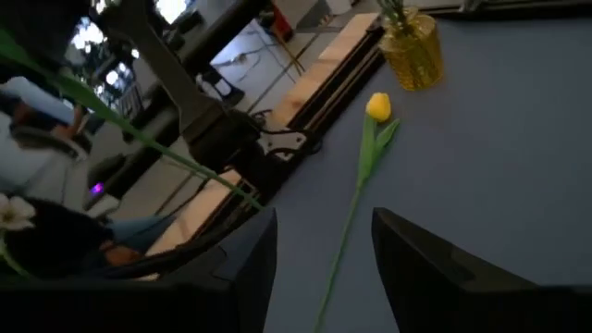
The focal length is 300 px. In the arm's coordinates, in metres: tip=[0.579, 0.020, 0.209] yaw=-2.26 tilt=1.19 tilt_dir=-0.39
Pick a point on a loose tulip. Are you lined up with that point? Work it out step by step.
Loose tulip: pixel (378, 106)
Where the gripper would land if lowered straight down: below the image
Error right in the image ≈ -0.012 m
Error up in the image ≈ 0.277 m
Image right, in the arm's axes = (cos(yaw), sin(yaw)) = (cos(-2.26), sin(-2.26)) = (-0.636, -0.772)
Image up, in the arm's axes = (-sin(yaw), cos(yaw)) = (0.772, -0.636)
Move = error right * image right + error up * image up = -0.012 * (-0.636, -0.772) + 0.277 * (0.772, -0.636) = (0.221, -0.167) m
New position = tip + move = (0.579, 0.020) + (0.221, -0.167) = (0.800, -0.147) m
Length of the move = sqrt(0.221^2 + (-0.167)^2) = 0.277 m
Lined up (within 0.02 m)? 0.277 >= 0.02, so no
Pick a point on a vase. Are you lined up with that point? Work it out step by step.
Vase: pixel (413, 51)
Where the gripper would land if lowered straight down: below the image
Error right in the image ≈ 0.056 m
Error up in the image ≈ 0.311 m
Image right, in the arm's axes = (cos(yaw), sin(yaw)) = (cos(-2.26), sin(-2.26)) = (-0.636, -0.772)
Image up, in the arm's axes = (-sin(yaw), cos(yaw)) = (0.772, -0.636)
Move = error right * image right + error up * image up = 0.056 * (-0.636, -0.772) + 0.311 * (0.772, -0.636) = (0.204, -0.241) m
New position = tip + move = (0.579, 0.020) + (0.204, -0.241) = (0.783, -0.221) m
Length of the move = sqrt(0.204^2 + (-0.241)^2) = 0.316 m
Lined up (within 0.02 m)? 0.316 >= 0.02, so no
